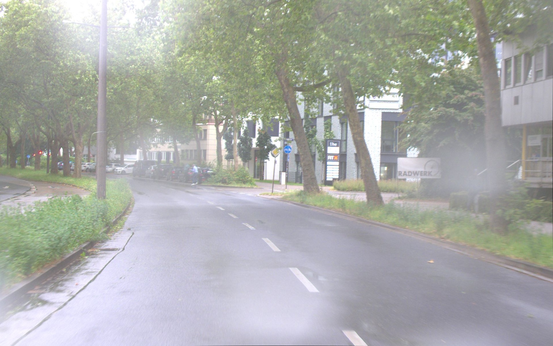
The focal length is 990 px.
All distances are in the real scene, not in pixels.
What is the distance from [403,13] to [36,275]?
1931 centimetres

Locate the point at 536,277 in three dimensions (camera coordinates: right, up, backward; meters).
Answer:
(3.93, -1.61, -14.83)

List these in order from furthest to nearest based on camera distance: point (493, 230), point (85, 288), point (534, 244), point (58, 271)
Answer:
point (493, 230)
point (534, 244)
point (58, 271)
point (85, 288)

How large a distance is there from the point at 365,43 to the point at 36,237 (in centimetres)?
1918

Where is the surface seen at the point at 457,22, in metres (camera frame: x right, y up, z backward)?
(5.43, 4.35, -29.35)

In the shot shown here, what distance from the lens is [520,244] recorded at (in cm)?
1864

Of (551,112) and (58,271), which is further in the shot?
(551,112)

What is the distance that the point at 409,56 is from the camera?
102 ft

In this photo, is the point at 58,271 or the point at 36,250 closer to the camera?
the point at 36,250

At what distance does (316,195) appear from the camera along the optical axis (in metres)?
47.1

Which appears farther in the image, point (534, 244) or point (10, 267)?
point (534, 244)

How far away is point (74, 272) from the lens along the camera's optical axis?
48.6 ft

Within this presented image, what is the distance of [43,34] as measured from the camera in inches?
2766

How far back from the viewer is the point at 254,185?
7522cm

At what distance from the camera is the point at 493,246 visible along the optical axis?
18.6 m

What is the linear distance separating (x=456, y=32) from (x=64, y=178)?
2154 inches

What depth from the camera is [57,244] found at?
13902mm

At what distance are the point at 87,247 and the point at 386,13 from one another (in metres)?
16.4

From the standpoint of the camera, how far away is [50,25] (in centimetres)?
7019

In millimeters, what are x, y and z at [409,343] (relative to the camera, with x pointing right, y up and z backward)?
(1226, -1576, -8997)

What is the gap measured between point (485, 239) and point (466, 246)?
46 centimetres

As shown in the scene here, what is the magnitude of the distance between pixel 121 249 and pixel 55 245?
18.5ft

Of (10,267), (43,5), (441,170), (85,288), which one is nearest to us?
(10,267)
